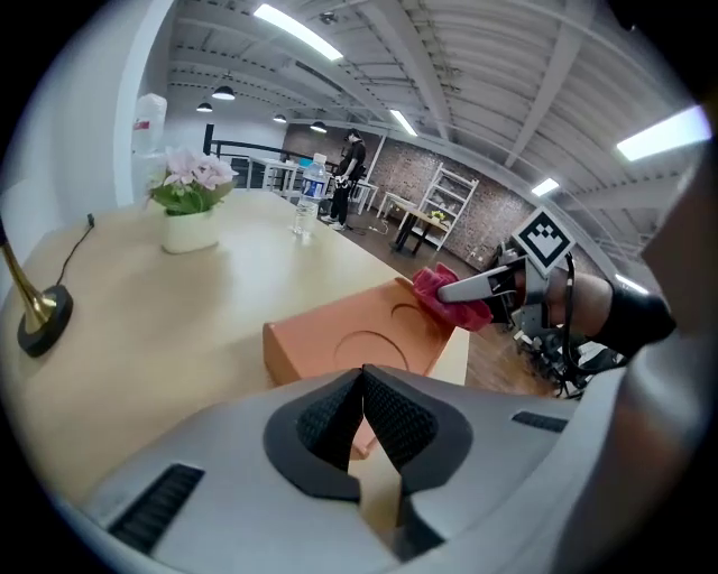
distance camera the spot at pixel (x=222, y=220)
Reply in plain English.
The range from the camera to the spot at pixel (x=222, y=220) is 0.384 m.
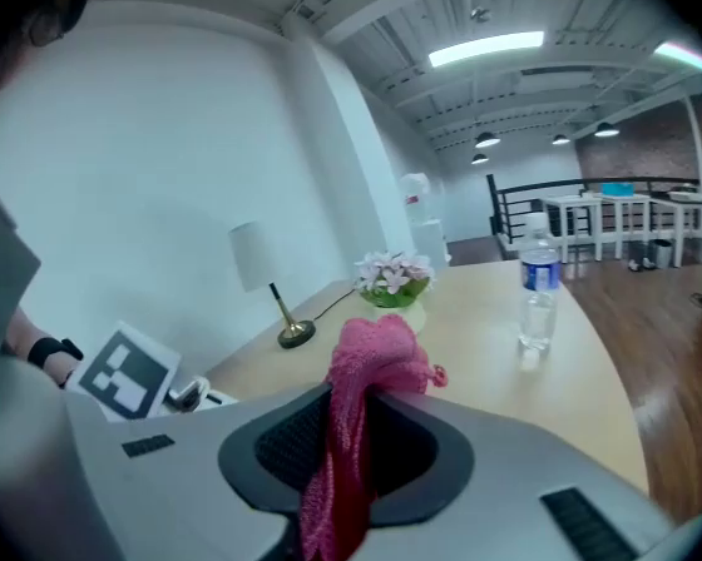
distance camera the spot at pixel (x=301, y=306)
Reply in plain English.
The range from the camera to the spot at pixel (x=301, y=306) is 0.879 m.
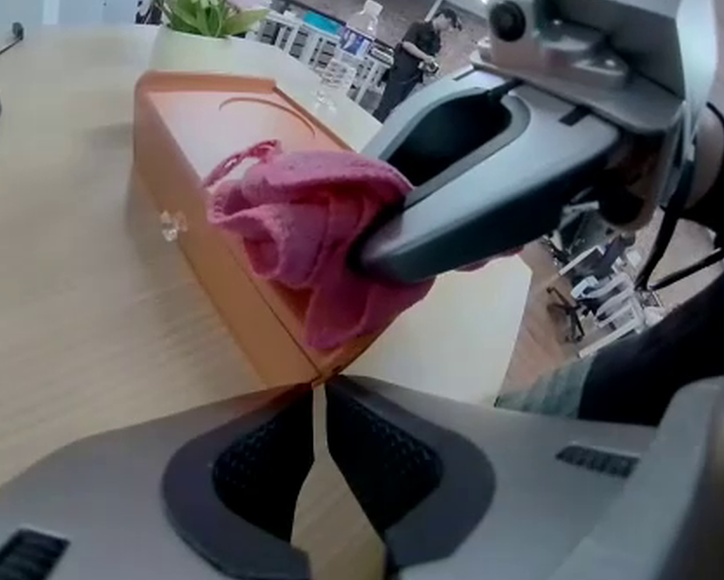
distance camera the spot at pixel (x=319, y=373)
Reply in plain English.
The range from the camera to the spot at pixel (x=319, y=373) is 0.103 m.
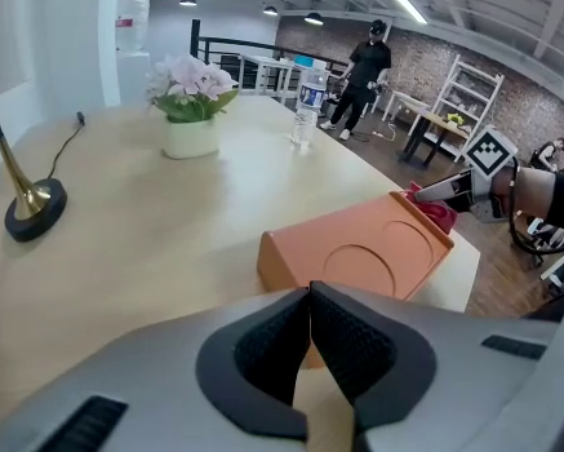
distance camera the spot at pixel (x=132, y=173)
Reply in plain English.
The range from the camera to the spot at pixel (x=132, y=173) is 0.330 m.
